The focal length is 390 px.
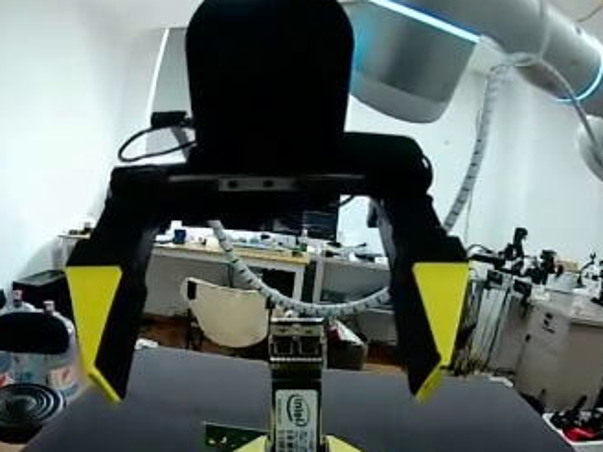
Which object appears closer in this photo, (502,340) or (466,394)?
(466,394)

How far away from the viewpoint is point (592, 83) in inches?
11.71

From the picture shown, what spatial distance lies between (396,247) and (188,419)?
403 millimetres

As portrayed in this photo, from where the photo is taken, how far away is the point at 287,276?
8.029 ft

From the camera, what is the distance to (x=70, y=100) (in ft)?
7.811

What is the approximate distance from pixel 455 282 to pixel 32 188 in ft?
8.869

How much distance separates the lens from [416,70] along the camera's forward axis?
272 mm

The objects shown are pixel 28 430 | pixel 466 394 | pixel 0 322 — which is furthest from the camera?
pixel 0 322

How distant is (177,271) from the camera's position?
9.929 ft

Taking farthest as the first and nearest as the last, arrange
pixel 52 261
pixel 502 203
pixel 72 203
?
pixel 502 203 > pixel 72 203 > pixel 52 261

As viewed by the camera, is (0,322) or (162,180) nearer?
(162,180)

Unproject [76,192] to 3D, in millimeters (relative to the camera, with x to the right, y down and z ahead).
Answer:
(-1699, -324, 2595)

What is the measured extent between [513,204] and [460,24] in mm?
3068

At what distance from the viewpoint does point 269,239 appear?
2.851m

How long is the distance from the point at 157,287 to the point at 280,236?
3.726 feet

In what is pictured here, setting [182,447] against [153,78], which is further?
[153,78]

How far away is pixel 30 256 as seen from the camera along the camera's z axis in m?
2.108

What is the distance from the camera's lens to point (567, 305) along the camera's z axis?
5.274 feet

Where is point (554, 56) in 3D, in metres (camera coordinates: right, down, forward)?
(0.227, -0.168, 0.276)

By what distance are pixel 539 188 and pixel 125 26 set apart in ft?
12.413

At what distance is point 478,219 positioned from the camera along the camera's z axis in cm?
288.6

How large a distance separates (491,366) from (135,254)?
99.01 inches

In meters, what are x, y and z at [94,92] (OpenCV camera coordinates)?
(-1.613, -1.132, 2.654)
